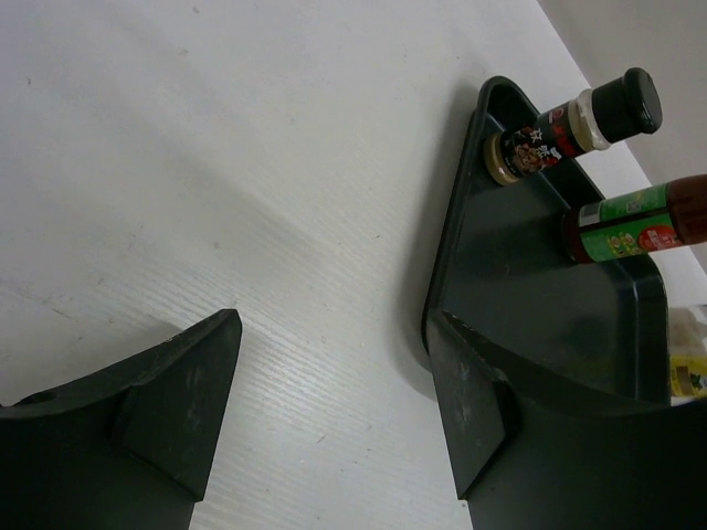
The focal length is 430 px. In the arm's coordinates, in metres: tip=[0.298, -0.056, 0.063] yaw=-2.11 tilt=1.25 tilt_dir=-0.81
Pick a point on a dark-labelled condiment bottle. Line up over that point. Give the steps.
Dark-labelled condiment bottle: pixel (622, 109)
Going straight down, the gripper lands at: (259, 333)
Error right in the image ≈ 0.174 m
Error up in the image ≈ 0.136 m
Image right, in the arm's axes = (cos(yaw), sin(yaw)) = (cos(-2.11), sin(-2.11)) = (-0.513, -0.858)
Image up, in the arm's axes = (-sin(yaw), cos(yaw)) = (0.858, -0.513)
Move = error right * image right + error up * image up = 0.174 * (-0.513, -0.858) + 0.136 * (0.858, -0.513) = (0.027, -0.219) m
Target = tip + move = (0.298, -0.056) + (0.027, -0.219) = (0.325, -0.275) m
Distance to move = sqrt(0.027^2 + (-0.219)^2) = 0.221 m
Lined up to begin with (within 0.02 m)? 0.221 >= 0.02, so no
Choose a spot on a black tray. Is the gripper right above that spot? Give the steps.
Black tray: pixel (590, 322)
Going straight down, the gripper lands at: (259, 333)
Error right in the image ≈ 0.330 m
Error up in the image ≈ 0.035 m
Image right, in the arm's axes = (cos(yaw), sin(yaw)) = (cos(-2.11), sin(-2.11)) = (-0.513, -0.858)
Image up, in the arm's axes = (-sin(yaw), cos(yaw)) = (0.858, -0.513)
Move = error right * image right + error up * image up = 0.330 * (-0.513, -0.858) + 0.035 * (0.858, -0.513) = (-0.139, -0.301) m
Target = tip + move = (0.298, -0.056) + (-0.139, -0.301) = (0.159, -0.357) m
Distance to move = sqrt((-0.139)^2 + (-0.301)^2) = 0.332 m
Lined up (within 0.02 m)? 0.332 >= 0.02, so no
